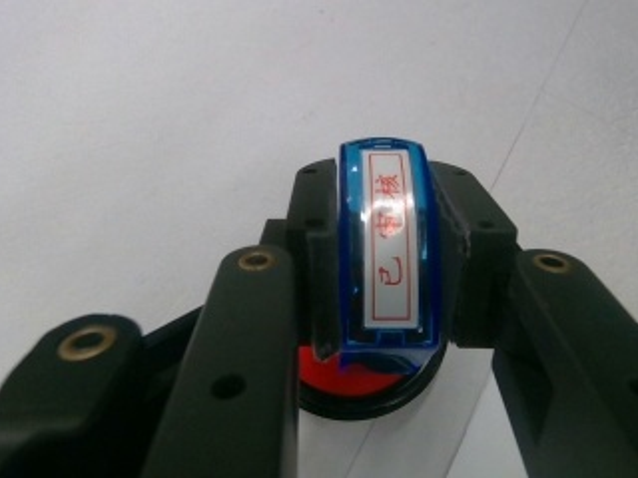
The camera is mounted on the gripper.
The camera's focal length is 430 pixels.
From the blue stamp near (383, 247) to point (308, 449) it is 79 millimetres.
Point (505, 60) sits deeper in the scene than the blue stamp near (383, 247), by 124 millimetres.
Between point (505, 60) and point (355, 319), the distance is 188 millimetres.
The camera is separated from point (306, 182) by 104 millimetres.
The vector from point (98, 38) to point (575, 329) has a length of 230 millimetres.
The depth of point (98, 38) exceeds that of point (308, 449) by 72 millimetres.
